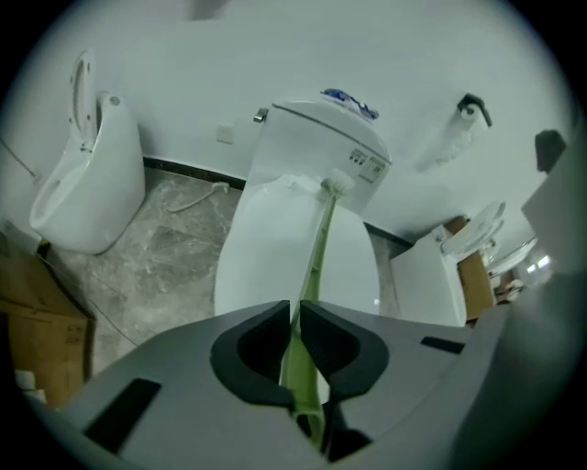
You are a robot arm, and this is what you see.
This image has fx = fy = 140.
what depth is the spot at [399, 297] at
Answer:
84.7 centimetres
Estimate how far from the lens the spot at [243, 133] is.
Answer:
62.4 centimetres
Between the spot at [412, 256] and the spot at [386, 130], what's the distance?
Answer:
85.5 centimetres
The spot at [227, 114] or the spot at [412, 256]: which one is nearer the camera?
Answer:
The spot at [227, 114]
